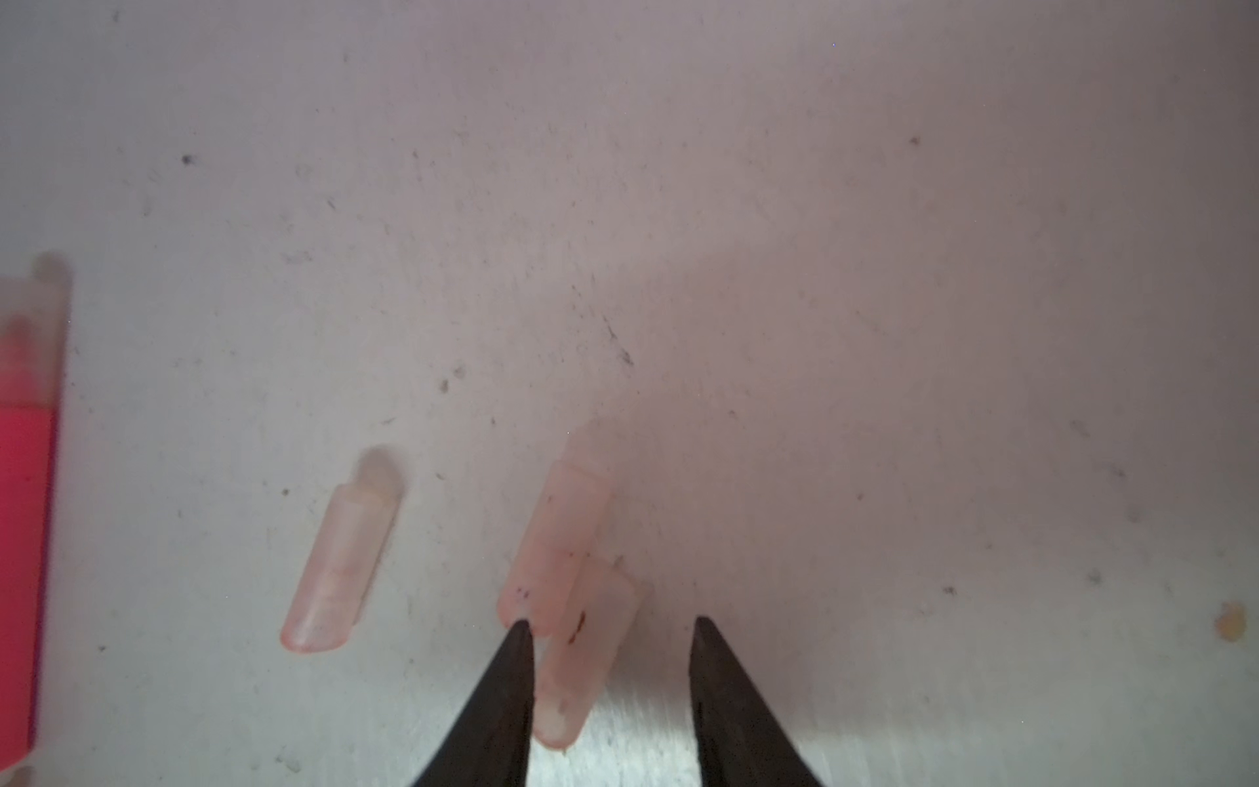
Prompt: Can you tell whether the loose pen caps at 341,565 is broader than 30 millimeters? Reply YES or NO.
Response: NO

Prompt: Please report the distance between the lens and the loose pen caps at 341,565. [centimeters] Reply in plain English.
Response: The loose pen caps at 341,565 is at a depth of 11.8 centimeters.

